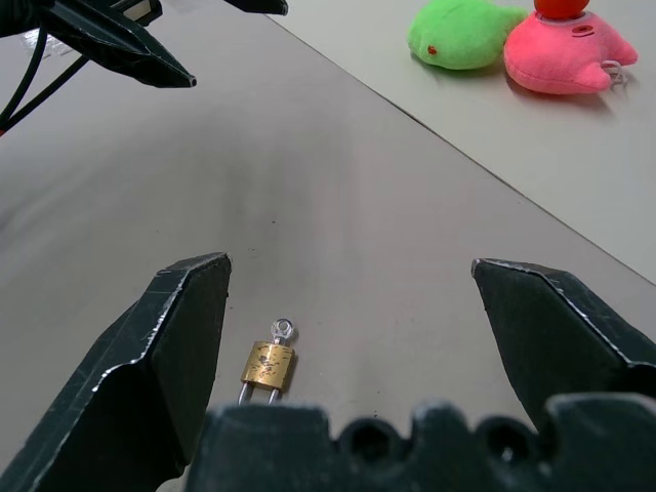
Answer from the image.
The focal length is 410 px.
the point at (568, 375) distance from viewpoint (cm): 6.8
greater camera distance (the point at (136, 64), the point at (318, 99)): point at (318, 99)
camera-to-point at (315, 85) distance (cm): 37.7
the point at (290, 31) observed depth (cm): 43.4
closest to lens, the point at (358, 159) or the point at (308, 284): point at (308, 284)
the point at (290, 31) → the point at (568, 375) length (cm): 45.2
